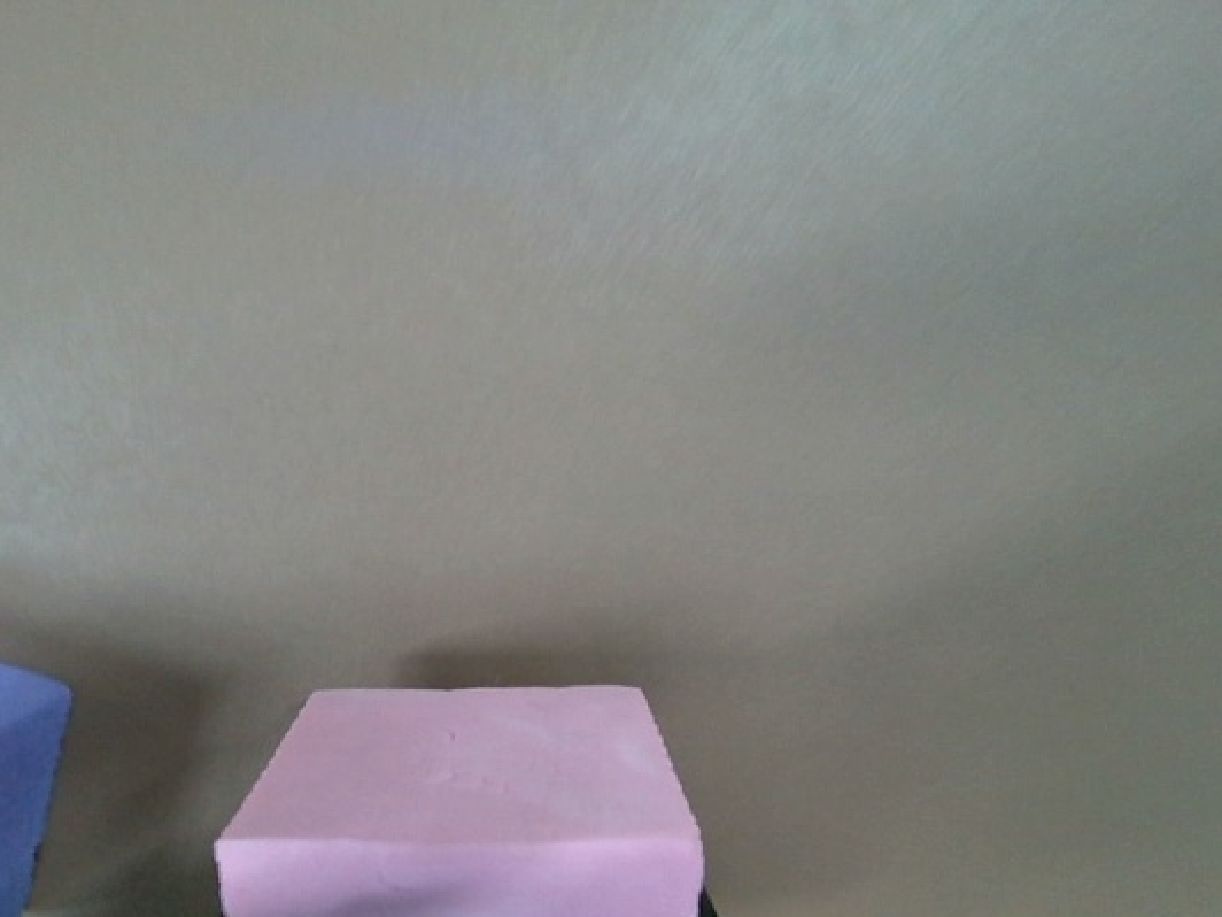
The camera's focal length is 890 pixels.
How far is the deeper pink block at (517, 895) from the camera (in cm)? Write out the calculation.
Physical span ≈ 6.2 cm
Endpoints: (221, 895), (697, 895)
Span in pixels = 697 - 221 = 476 px
Depth = focal length * physical span / span in pixels = 890 * 6.2 / 476 = 11.6 cm
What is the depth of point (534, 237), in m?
0.18
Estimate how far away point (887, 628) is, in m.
0.19
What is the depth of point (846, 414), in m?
0.18
